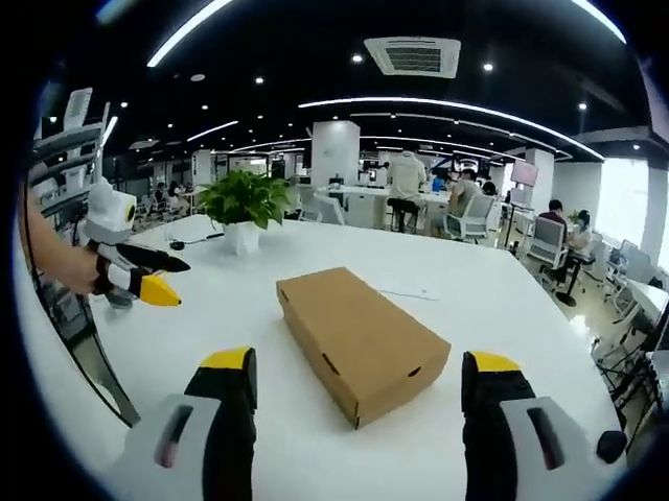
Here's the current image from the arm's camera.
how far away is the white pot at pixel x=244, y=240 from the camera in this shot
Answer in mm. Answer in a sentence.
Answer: The range from the camera to the white pot at pixel x=244, y=240 is 748 millimetres.
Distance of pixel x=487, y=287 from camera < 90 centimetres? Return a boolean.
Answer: true
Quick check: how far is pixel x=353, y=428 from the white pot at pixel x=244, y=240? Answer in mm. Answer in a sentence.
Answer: The distance separating pixel x=353, y=428 and the white pot at pixel x=244, y=240 is roughly 720 millimetres.
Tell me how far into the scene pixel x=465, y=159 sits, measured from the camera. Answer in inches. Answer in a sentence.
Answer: The range from the camera to pixel x=465, y=159 is 113.2 inches.
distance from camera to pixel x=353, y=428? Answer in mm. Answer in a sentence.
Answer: The distance between the lens and pixel x=353, y=428 is 226 millimetres.
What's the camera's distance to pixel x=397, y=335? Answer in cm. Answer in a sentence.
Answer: The camera is separated from pixel x=397, y=335 by 28.3 centimetres.
